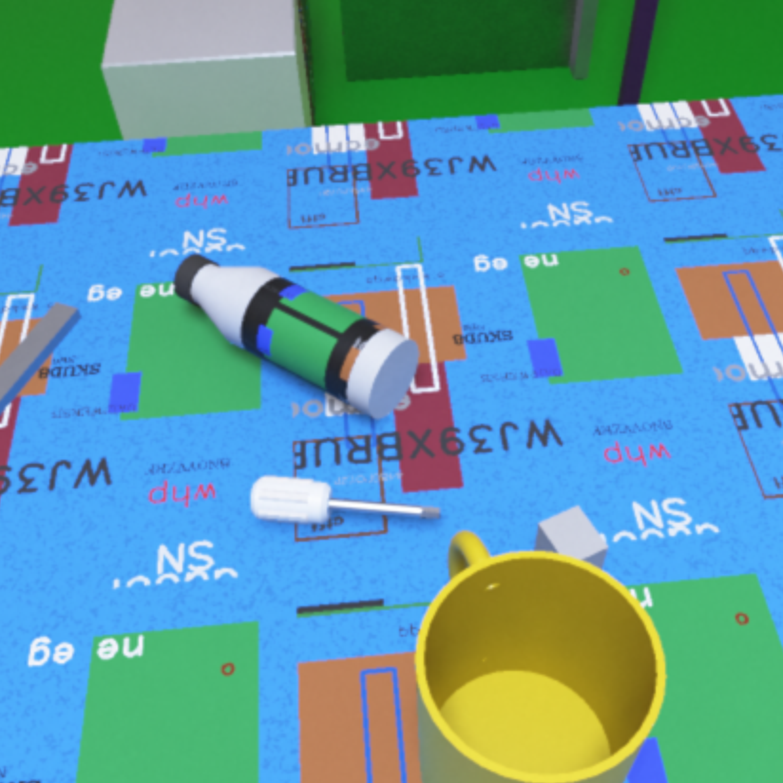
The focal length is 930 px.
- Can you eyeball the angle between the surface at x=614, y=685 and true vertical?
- about 0°
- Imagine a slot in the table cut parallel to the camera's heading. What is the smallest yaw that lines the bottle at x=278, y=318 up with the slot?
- about 52°
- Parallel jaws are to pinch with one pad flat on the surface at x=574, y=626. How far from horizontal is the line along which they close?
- about 0°
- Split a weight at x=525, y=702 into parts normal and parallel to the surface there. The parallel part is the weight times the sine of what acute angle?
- about 0°
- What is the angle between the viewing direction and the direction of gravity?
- about 41°
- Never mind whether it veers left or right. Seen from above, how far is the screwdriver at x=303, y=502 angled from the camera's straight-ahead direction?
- about 80°
